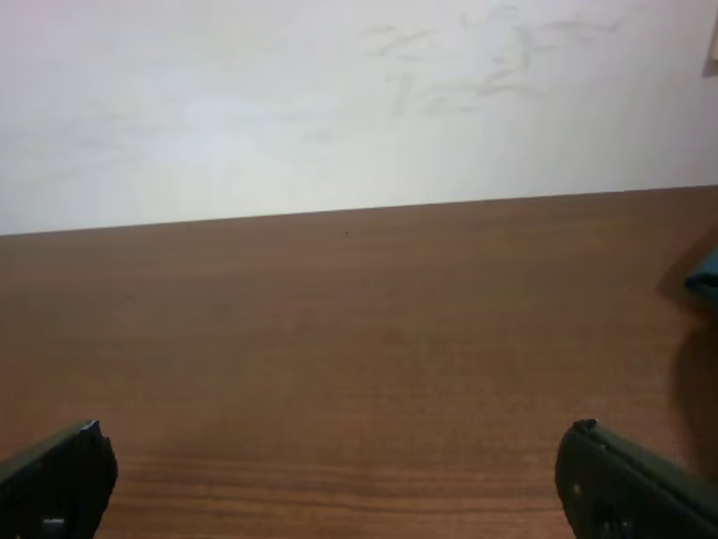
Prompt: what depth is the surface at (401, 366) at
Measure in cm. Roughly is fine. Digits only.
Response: 36

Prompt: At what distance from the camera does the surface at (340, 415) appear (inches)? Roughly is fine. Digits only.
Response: 13

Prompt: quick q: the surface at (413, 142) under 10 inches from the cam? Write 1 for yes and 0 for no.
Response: 0

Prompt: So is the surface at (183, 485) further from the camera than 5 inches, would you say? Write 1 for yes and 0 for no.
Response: 1

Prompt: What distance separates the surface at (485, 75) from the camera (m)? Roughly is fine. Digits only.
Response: 0.55

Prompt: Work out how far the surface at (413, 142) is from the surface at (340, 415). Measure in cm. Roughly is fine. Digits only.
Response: 37

